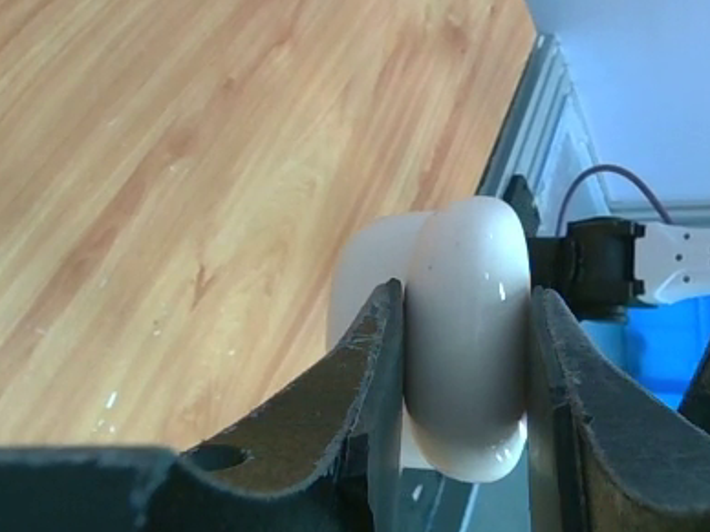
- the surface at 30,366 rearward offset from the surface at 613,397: 261 mm
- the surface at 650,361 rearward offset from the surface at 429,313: 922 mm
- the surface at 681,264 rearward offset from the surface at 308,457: 515 mm
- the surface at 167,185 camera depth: 415 mm
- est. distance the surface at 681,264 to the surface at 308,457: 578 mm
